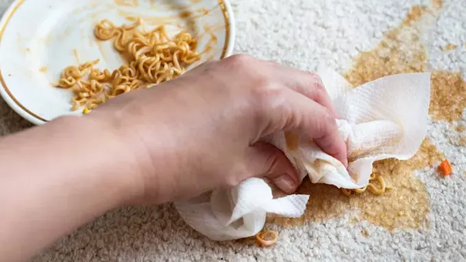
the crumpled paper towel located at [364, 137] range from camera: 545 millimetres
